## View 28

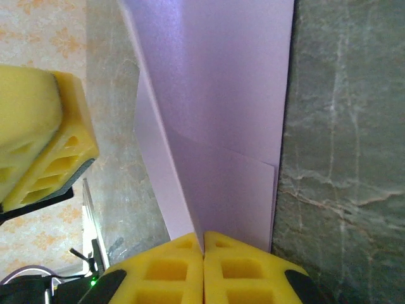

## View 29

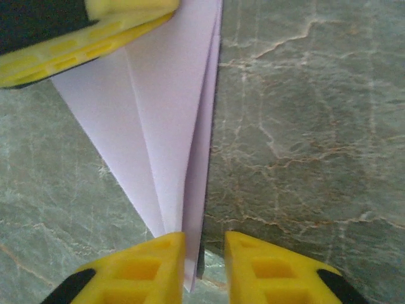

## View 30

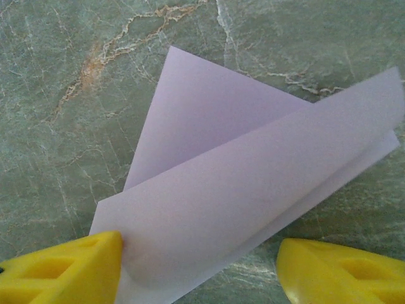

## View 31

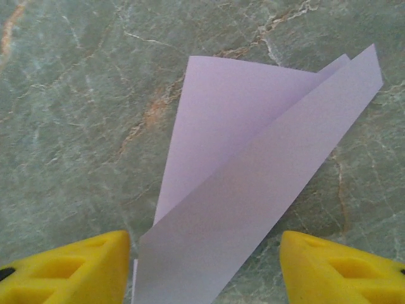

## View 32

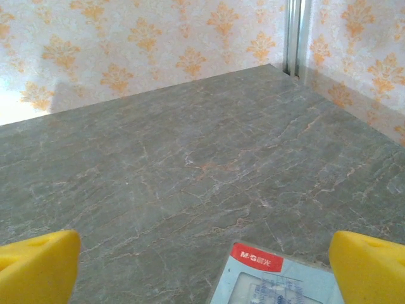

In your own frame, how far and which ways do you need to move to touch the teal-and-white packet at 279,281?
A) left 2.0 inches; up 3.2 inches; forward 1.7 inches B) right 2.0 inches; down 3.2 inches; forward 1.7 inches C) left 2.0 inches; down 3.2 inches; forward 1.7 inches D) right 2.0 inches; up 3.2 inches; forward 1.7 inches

B

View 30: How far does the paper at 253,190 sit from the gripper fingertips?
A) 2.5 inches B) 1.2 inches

B

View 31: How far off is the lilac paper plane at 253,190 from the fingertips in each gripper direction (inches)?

right 0.7 inches; up 0.7 inches; forward 0.4 inches

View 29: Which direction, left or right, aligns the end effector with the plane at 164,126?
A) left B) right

A

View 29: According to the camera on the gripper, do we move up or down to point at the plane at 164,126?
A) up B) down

A

